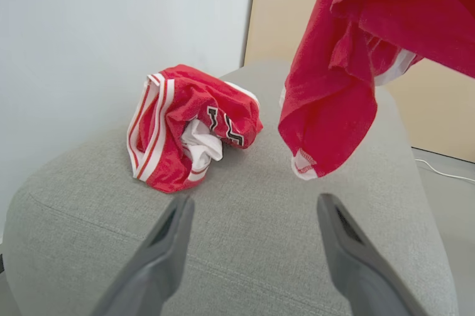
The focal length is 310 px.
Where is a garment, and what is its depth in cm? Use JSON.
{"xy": [195, 110], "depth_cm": 34.9}
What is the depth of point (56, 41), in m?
0.583
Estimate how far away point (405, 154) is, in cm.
53.9
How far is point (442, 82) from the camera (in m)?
1.235
